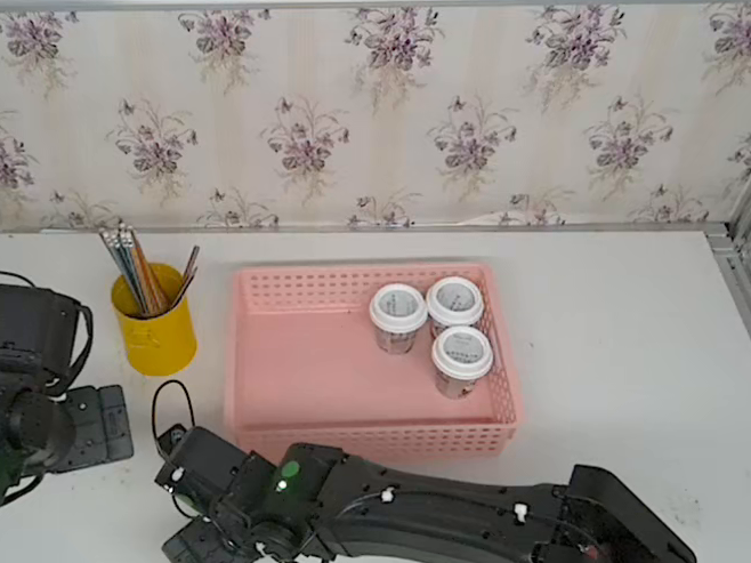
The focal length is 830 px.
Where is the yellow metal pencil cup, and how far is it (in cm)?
(160, 343), 101.3 cm
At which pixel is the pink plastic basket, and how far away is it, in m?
(305, 363), 1.094 m
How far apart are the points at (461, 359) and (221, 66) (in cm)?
47.9
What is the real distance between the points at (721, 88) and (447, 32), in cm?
38.0
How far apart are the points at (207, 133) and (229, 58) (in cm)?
12.0
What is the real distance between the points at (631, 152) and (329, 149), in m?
0.431
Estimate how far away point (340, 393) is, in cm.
104.5
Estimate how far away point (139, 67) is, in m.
1.067
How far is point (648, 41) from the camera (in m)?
1.054
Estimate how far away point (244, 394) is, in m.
1.044
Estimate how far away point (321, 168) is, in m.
1.194
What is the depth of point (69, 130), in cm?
113.9
